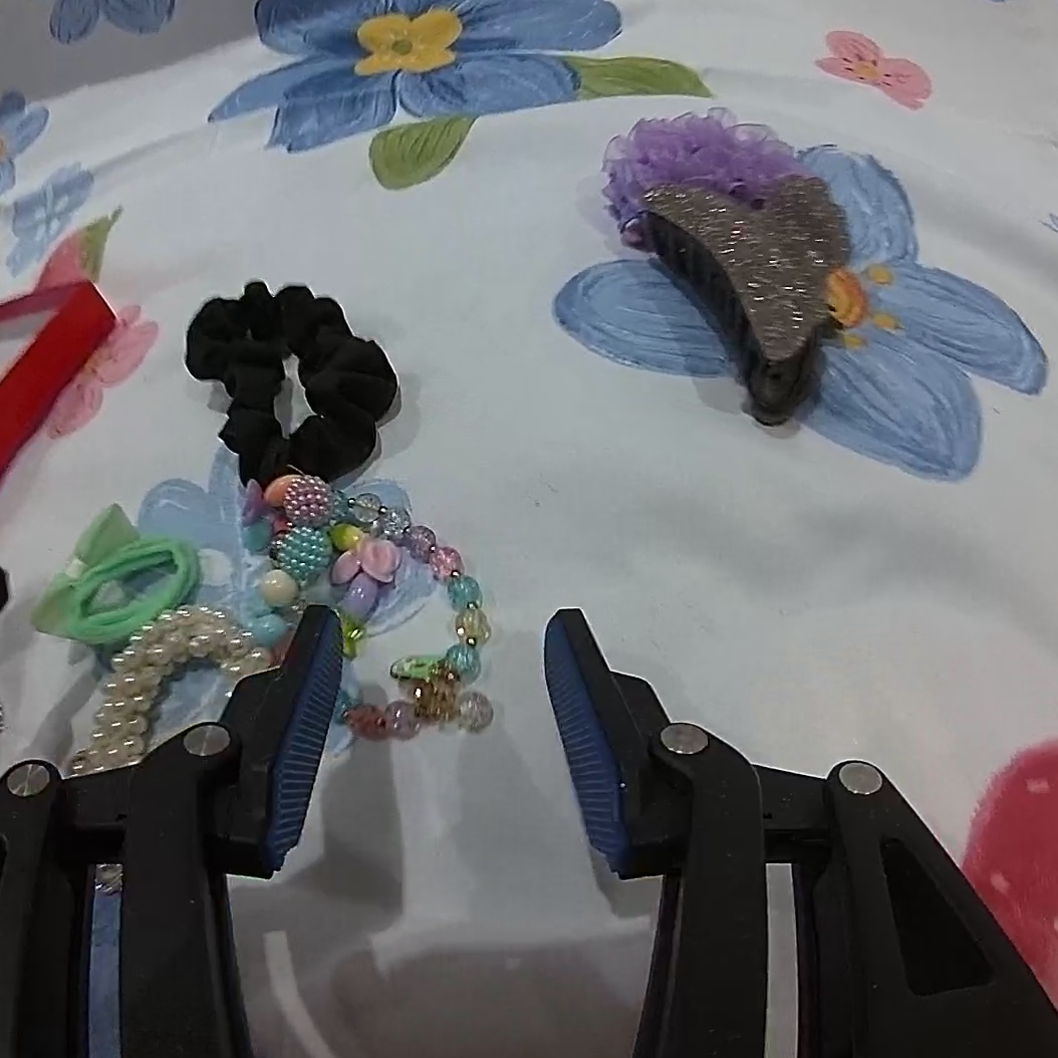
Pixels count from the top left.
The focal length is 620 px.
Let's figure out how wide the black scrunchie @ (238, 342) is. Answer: Roughly 0.050 m.
